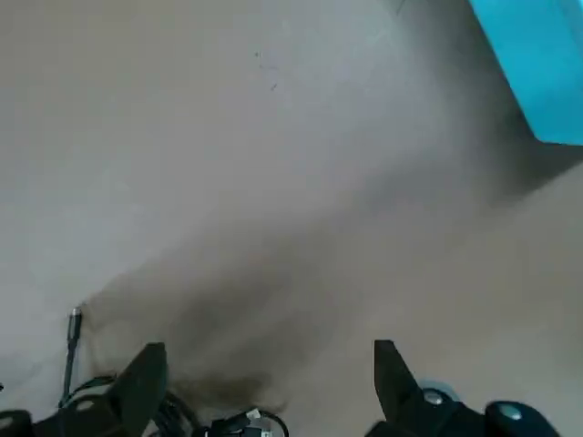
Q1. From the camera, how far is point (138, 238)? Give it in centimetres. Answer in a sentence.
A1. The image puts point (138, 238) at a depth of 31.8 centimeters.

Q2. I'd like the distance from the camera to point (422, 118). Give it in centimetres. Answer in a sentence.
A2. Looking through the camera, point (422, 118) is about 29.8 centimeters away.

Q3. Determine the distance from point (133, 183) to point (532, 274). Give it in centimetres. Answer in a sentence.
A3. From point (133, 183) to point (532, 274) it is 37.0 centimeters.

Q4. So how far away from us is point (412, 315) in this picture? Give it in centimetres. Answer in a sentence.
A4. The range from the camera to point (412, 315) is 32.9 centimeters.

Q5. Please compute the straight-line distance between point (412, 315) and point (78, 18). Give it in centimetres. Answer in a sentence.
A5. As the crow flies, point (412, 315) to point (78, 18) is 38.5 centimeters.

